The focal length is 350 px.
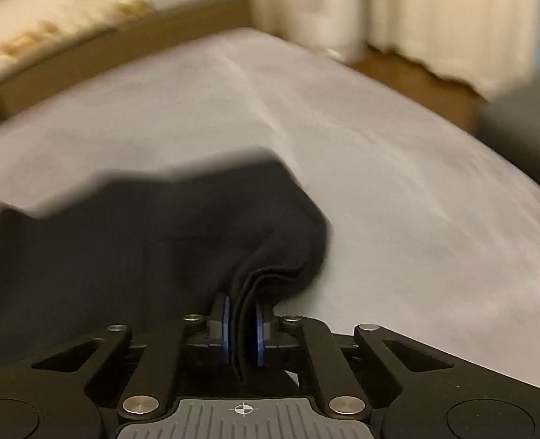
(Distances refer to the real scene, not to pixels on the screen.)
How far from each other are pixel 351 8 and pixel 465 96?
2.393ft

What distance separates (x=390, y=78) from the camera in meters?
1.689

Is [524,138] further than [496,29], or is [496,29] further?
[496,29]

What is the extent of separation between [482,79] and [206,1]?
1.341 metres

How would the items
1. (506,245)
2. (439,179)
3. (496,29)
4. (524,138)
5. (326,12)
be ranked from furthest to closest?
(326,12) → (496,29) → (524,138) → (439,179) → (506,245)

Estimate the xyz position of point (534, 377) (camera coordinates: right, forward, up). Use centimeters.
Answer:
(15.6, 14.5, -8.9)

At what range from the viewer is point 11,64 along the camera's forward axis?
4.048 ft

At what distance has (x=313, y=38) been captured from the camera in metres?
1.650

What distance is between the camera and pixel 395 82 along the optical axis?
164.7 cm

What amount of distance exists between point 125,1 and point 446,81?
5.593 ft

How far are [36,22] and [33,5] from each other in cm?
9.6

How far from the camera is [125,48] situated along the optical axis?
130.6cm

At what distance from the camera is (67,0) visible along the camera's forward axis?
49.72 inches

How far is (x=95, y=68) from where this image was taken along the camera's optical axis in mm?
1284

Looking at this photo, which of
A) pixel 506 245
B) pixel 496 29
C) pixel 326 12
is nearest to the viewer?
pixel 506 245

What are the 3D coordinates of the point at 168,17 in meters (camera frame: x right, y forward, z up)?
(-0.433, 1.326, 0.901)

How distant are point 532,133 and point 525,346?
0.505m

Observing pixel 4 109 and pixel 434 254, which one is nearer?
pixel 434 254

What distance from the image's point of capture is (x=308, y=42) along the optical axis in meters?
1.676

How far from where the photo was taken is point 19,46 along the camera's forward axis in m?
1.262

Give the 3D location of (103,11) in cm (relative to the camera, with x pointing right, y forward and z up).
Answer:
(-81.1, 139.0, 105.2)

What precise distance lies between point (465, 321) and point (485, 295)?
26mm
